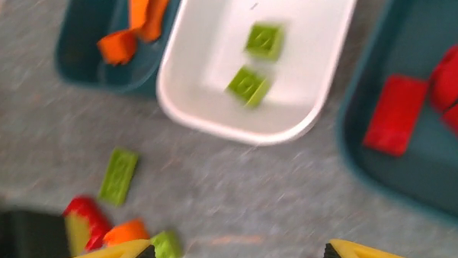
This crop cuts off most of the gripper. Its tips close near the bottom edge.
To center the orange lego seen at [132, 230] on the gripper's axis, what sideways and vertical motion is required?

117 mm left, 160 mm down.

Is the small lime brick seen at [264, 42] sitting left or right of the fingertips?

Right.

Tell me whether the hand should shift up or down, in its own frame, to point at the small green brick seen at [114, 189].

Down.

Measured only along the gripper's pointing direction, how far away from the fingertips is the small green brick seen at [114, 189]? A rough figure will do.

Approximately 227 mm.

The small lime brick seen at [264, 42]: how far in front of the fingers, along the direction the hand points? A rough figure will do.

Approximately 255 mm.

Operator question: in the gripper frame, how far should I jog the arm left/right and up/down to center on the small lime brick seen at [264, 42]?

27 mm right, 29 mm up.

